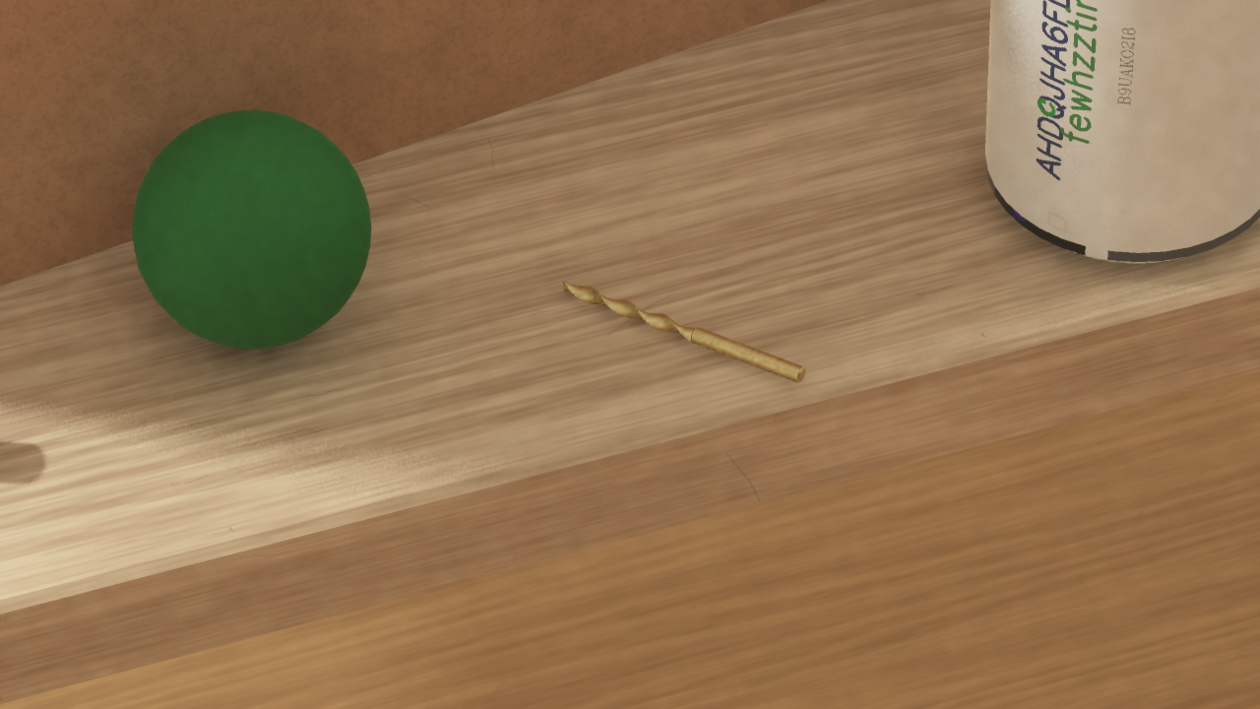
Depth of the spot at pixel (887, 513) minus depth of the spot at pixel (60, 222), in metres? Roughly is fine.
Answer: 1.2
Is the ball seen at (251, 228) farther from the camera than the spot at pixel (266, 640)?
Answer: no
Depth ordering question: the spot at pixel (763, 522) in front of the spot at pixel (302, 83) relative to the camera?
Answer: no
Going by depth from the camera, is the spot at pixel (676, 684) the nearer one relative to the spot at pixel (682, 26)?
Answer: no
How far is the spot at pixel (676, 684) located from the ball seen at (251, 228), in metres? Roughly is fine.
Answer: 1.2
